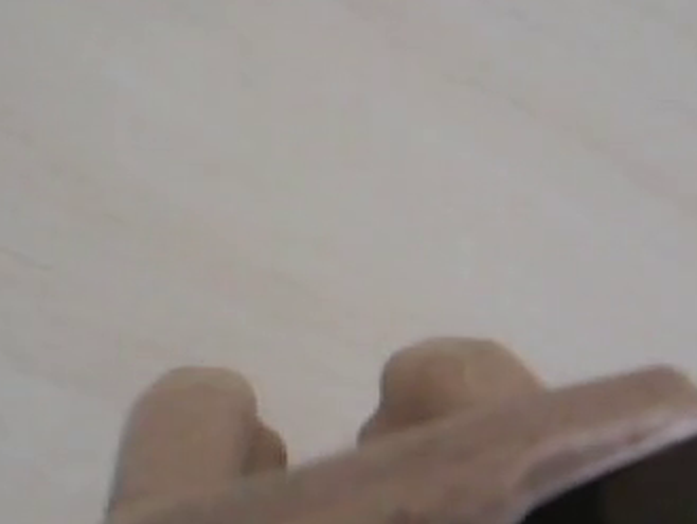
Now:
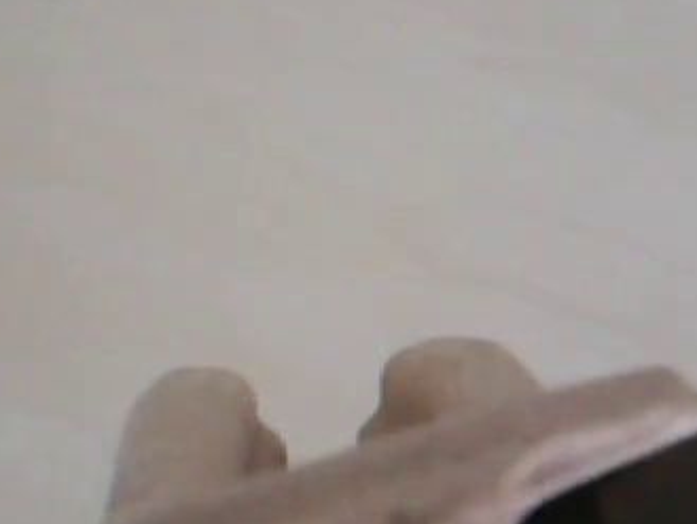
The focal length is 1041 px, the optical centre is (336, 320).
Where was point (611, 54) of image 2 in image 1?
out of view
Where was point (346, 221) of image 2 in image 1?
out of view
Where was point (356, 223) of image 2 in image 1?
out of view
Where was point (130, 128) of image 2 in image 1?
out of view
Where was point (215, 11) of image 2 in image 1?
out of view
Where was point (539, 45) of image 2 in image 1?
out of view
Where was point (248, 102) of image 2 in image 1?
out of view
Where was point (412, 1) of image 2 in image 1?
out of view
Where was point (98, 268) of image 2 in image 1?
out of view
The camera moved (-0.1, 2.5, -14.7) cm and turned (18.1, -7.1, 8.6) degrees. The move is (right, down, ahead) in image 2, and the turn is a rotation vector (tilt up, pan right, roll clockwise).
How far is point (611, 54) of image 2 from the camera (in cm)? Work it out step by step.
Same point in image 1: out of view, so can't triangulate
Depth ≈ 36.1 cm
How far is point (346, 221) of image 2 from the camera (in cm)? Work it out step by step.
Same point in image 1: out of view, so can't triangulate
Depth ≈ 35.9 cm
